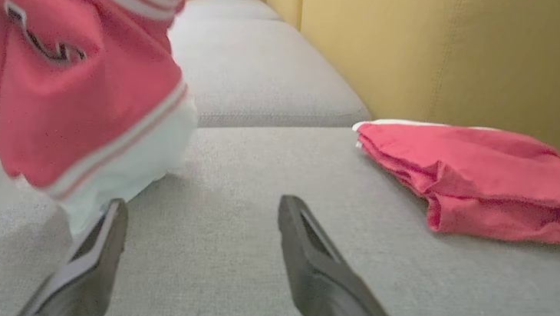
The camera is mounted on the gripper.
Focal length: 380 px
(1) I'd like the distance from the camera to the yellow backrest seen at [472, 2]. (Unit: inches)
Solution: 23.3
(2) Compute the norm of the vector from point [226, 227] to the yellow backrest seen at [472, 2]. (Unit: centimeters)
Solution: 50.7
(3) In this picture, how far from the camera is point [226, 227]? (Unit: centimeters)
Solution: 27.7
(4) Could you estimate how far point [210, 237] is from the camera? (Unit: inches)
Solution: 10.4
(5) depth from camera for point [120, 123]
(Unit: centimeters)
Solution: 21.7
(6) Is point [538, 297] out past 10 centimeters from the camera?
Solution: yes
